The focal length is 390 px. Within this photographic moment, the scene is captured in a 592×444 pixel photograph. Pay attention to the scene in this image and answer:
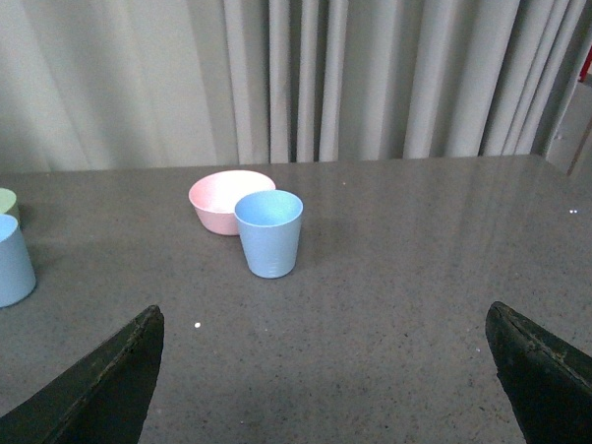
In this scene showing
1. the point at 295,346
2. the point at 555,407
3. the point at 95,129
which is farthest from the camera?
the point at 95,129

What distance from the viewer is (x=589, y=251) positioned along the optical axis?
1.609 feet

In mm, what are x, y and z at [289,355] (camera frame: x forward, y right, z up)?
(361, -6, -124)

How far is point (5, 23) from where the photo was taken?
0.570m

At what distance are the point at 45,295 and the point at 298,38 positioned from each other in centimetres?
48.9

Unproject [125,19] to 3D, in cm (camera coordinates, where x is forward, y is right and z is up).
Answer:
(57.6, -25.3, 30.0)

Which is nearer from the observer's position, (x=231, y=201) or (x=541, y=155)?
(x=231, y=201)

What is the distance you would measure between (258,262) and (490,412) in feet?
0.855

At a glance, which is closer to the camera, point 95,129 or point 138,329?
point 138,329

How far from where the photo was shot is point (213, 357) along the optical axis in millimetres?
359

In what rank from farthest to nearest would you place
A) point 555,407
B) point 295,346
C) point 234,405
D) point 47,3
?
point 47,3 → point 295,346 → point 234,405 → point 555,407

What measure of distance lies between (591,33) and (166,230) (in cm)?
69.3

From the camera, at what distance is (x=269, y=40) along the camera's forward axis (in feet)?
1.955

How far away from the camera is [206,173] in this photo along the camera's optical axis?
682 mm

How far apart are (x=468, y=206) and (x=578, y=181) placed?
0.224 metres

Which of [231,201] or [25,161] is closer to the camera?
[231,201]

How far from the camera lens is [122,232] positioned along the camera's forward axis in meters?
0.533

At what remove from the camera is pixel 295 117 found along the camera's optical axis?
679 millimetres

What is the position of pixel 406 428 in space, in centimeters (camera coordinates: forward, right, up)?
(30.2, 8.6, -16.1)

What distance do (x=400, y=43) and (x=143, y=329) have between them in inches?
25.60

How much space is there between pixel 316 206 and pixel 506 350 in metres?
0.501

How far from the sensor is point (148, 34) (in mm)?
586

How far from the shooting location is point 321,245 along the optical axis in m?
0.504
